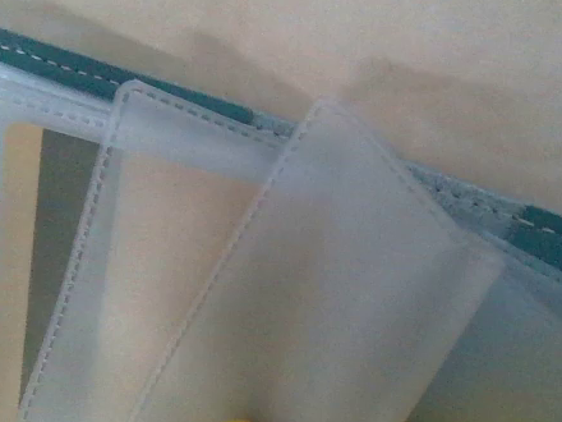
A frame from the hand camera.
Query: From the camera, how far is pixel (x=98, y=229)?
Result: 0.086 metres
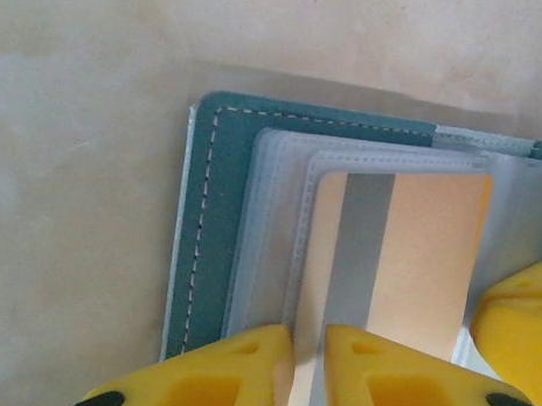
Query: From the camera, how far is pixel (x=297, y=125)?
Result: 0.091 metres
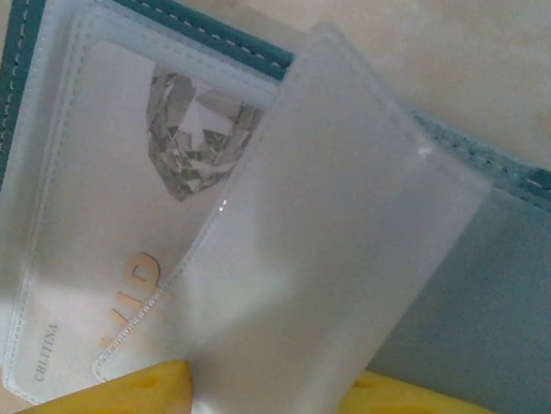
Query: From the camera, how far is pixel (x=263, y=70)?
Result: 0.082 metres
